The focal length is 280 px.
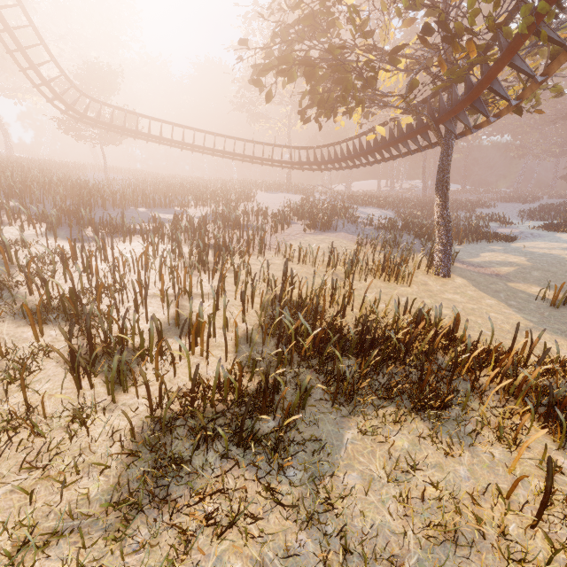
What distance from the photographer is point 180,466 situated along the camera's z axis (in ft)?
14.2

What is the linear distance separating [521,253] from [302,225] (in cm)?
1468

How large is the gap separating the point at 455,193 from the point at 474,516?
80.5m

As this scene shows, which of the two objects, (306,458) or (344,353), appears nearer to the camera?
(306,458)

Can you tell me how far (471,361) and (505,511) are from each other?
146 inches

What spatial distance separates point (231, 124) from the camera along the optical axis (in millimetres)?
70188

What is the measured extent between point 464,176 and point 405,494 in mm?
91490

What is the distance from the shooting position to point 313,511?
4.01m

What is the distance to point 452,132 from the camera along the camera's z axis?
487 inches

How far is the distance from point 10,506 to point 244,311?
222 inches

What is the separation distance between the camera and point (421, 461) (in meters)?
5.06

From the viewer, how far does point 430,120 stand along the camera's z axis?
11.7 m

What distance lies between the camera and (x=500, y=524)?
13.4 feet

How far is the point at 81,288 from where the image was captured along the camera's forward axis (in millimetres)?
8508

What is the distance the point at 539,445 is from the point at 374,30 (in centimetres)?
1373

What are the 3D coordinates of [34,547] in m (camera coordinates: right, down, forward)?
(-2.71, 2.87, 3.09)

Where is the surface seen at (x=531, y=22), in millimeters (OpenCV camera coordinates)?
(6247, -6582, 7152)

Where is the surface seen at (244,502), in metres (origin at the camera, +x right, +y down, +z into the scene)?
(-0.56, 3.13, 4.05)

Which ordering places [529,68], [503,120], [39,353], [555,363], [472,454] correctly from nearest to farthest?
[472,454], [39,353], [555,363], [529,68], [503,120]

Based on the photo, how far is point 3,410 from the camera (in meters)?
4.56

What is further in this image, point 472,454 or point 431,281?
point 431,281

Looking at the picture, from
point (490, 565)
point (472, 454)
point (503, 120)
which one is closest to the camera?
point (490, 565)

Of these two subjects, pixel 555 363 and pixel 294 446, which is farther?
pixel 555 363
